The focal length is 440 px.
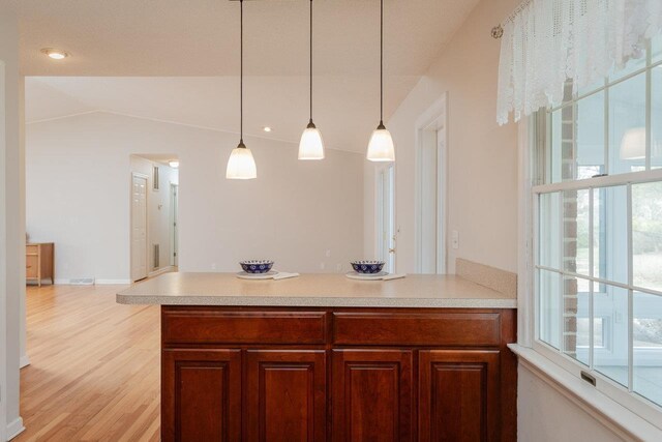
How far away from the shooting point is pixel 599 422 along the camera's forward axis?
1.31m

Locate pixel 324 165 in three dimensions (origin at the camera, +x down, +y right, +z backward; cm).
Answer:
(-107, -13, -844)

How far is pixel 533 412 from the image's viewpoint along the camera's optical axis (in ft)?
5.66

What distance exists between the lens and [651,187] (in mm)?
1118

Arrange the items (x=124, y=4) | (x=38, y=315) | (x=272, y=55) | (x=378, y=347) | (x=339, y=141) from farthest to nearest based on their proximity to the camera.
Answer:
(x=339, y=141) → (x=38, y=315) → (x=272, y=55) → (x=124, y=4) → (x=378, y=347)

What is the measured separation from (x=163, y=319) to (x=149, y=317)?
3.86 metres

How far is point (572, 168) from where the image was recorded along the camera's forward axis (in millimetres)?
1516

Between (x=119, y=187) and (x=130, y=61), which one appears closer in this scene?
(x=130, y=61)

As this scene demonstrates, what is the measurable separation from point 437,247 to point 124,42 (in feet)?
8.62

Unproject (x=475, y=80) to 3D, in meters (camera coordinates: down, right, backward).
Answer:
(-0.72, 0.74, -2.26)

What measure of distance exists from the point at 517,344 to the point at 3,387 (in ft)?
8.61

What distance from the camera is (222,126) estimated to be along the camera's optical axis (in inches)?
313

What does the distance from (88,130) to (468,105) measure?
775 cm

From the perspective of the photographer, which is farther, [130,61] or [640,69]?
[130,61]

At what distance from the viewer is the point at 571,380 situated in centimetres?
145

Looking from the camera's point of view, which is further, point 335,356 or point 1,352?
point 1,352

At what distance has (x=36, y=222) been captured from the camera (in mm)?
7957

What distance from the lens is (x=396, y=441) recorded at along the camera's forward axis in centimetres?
188

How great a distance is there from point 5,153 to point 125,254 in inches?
237

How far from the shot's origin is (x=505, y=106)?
1716 mm

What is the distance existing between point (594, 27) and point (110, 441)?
284cm

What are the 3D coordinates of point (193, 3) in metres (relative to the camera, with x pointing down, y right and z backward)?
(-1.14, -0.72, -2.30)

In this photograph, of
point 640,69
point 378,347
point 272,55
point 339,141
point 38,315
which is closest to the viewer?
point 640,69
